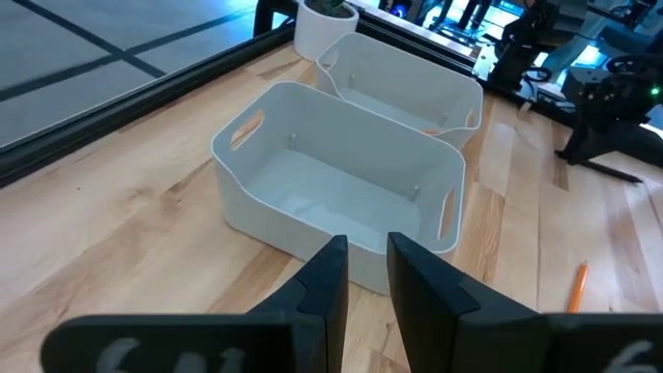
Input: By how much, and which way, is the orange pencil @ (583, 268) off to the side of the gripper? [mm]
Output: right by 260mm
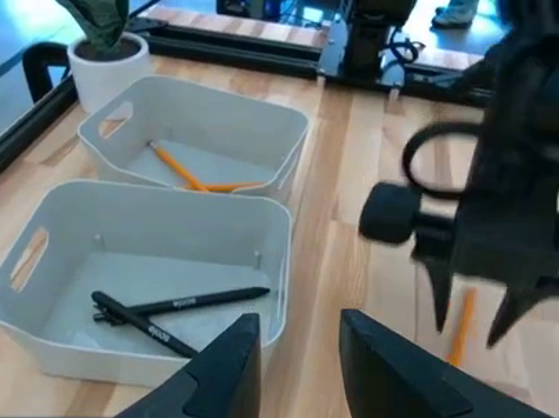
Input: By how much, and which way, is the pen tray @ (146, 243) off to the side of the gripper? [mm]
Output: left by 110mm
